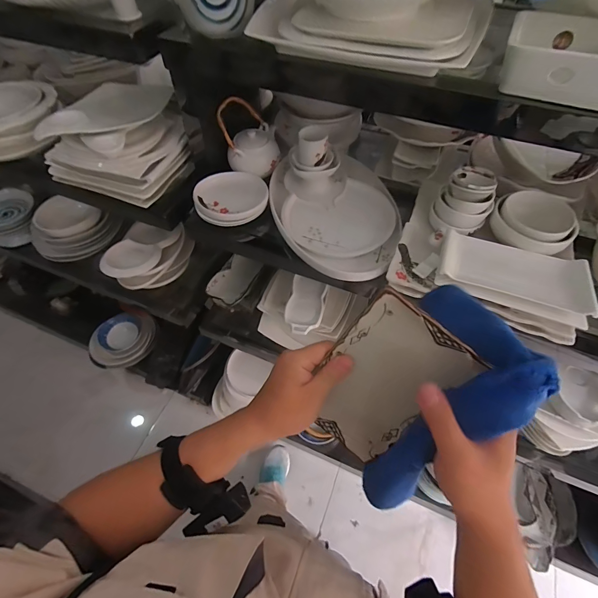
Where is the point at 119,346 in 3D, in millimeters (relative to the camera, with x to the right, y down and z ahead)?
(-778, 207, 1478)

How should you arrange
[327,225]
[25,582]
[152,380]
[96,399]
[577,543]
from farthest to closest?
1. [96,399]
2. [152,380]
3. [577,543]
4. [327,225]
5. [25,582]

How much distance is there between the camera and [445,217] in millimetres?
710

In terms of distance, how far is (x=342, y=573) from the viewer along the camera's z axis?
316 millimetres

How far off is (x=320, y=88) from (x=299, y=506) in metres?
1.789

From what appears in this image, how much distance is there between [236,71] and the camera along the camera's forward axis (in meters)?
1.579

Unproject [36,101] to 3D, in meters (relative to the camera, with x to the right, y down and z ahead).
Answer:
(-0.708, -0.531, 0.919)

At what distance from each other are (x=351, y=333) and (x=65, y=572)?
0.952ft

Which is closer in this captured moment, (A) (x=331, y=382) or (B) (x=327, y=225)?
(A) (x=331, y=382)

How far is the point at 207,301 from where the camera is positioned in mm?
1245

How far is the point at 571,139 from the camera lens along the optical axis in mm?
1482

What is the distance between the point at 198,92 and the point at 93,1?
1012 millimetres

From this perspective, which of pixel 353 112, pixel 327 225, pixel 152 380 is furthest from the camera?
pixel 152 380

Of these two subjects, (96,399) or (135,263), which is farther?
(96,399)

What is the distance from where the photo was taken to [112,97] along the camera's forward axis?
929 mm

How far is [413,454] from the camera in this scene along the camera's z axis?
1.041ft

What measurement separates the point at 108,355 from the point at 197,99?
1240 millimetres

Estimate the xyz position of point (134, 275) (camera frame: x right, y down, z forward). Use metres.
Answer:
(-0.511, -0.073, 1.058)

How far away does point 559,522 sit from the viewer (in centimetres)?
114.1

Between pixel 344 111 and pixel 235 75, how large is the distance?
89.1 centimetres

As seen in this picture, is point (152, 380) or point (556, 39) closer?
point (556, 39)

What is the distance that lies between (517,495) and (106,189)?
5.496 ft

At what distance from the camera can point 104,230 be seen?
1.279 m
